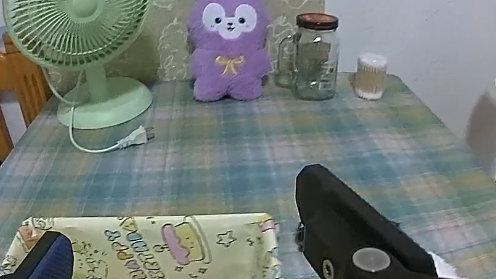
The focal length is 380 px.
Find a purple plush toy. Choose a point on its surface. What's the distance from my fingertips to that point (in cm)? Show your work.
Where the fingertips would meet: at (215, 229), depth ≈ 13.1 cm
Purple plush toy: at (228, 26), depth ≈ 61.0 cm
Ahead = object depth − fingertip depth = 61.0 − 13.1 = 47.9 cm
Right of the fingertips ≈ 2.0 cm
Down from the fingertips ≈ -20.7 cm
Distance = √(ahead² + right² + down²) = √(47.9² + 2.0² + (-20.7)²) = 52.2 cm
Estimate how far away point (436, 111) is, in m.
0.80
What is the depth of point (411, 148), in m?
0.50
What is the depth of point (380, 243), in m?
0.07
